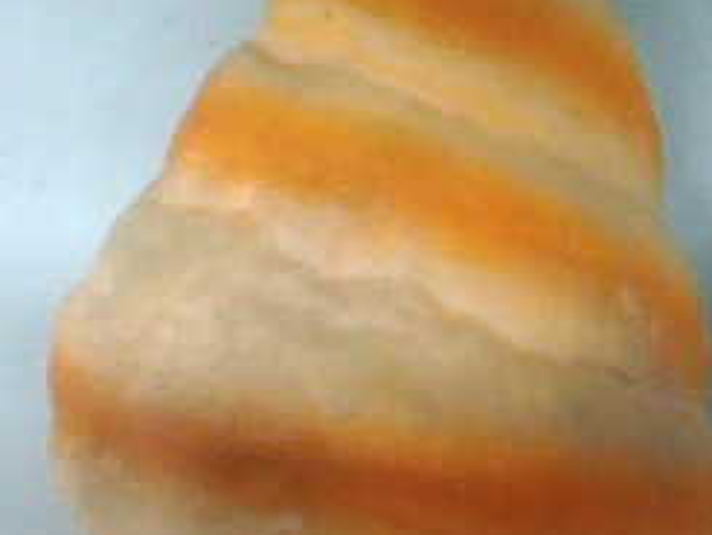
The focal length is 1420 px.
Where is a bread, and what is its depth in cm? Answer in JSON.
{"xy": [390, 460], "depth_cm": 14.8}
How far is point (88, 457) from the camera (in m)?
0.160
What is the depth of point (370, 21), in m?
0.165
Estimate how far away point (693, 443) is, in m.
0.163
